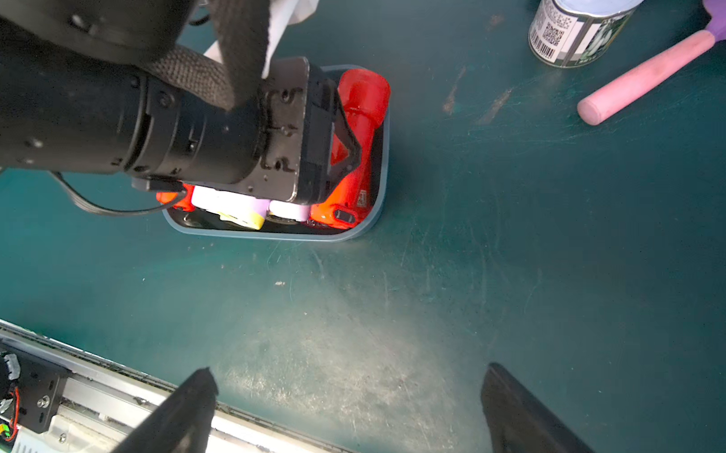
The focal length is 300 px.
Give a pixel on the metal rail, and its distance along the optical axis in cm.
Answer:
[94,382], 34.6 cm

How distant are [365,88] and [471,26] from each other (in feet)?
0.614

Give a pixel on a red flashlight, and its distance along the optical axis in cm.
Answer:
(362,99), 24.9 cm

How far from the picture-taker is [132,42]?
0.286 ft

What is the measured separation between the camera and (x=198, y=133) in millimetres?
131

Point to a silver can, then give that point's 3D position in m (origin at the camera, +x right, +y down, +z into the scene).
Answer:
[583, 15], at (0.185, -0.166, 0.267)

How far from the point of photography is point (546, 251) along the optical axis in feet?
0.961

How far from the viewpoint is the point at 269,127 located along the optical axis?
157mm

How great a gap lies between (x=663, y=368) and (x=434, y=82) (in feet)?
1.023

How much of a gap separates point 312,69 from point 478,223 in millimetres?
221

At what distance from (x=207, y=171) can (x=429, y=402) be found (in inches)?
10.39

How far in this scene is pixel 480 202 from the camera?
31.1cm

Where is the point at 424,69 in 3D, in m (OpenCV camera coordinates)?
(0.069, -0.168, 0.349)

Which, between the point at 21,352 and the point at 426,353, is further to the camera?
the point at 21,352

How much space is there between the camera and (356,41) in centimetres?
37.2

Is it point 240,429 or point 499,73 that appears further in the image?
point 499,73

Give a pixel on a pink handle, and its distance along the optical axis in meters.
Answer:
(654,73), 0.283 meters

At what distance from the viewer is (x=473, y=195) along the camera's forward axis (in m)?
0.313

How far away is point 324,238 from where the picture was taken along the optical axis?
0.851 ft

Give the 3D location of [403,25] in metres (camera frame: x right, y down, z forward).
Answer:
(0.048, -0.226, 0.364)

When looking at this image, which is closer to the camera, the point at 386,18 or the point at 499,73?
the point at 499,73
